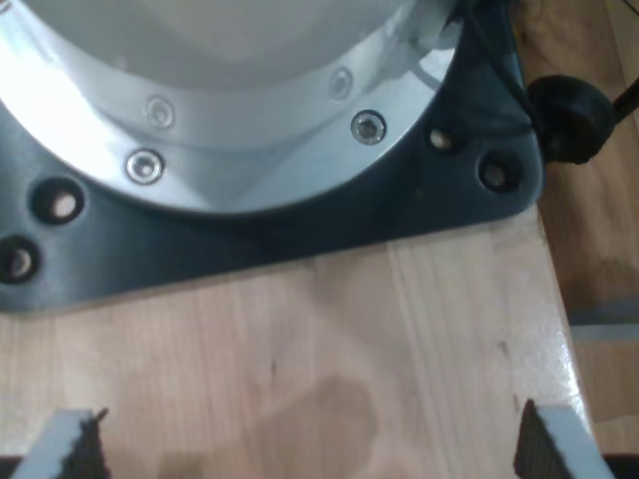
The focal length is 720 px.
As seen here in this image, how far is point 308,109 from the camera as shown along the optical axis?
4.66 inches

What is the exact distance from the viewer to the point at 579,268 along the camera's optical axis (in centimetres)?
102.5

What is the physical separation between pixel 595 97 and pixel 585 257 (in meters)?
0.89

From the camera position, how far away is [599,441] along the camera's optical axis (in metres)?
0.97

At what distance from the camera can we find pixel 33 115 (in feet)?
0.54

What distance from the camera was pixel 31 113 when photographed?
0.543 feet

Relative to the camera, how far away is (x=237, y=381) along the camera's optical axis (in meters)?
0.18

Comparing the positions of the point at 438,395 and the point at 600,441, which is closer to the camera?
the point at 438,395

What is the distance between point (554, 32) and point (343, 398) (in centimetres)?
99.2

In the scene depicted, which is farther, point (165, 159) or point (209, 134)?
point (165, 159)

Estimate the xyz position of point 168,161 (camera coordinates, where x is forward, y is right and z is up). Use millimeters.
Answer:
(151, -31, 16)

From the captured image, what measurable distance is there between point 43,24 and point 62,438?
0.209ft

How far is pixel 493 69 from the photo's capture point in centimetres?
17.9

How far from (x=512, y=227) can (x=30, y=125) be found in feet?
0.40

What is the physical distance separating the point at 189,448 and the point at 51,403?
1.36 inches

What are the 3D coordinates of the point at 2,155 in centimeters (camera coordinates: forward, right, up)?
(17.5, -7.5, 2.0)

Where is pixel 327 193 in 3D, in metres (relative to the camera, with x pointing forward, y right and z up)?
(0.169, 0.002, 0.011)

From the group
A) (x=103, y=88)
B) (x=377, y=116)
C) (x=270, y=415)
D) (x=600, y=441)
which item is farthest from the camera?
(x=600, y=441)

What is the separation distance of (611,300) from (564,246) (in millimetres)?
99

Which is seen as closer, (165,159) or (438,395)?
(165,159)

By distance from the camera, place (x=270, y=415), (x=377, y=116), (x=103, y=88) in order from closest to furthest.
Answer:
(x=103, y=88) → (x=377, y=116) → (x=270, y=415)

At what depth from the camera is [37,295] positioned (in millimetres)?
173

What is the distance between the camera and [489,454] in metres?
0.18
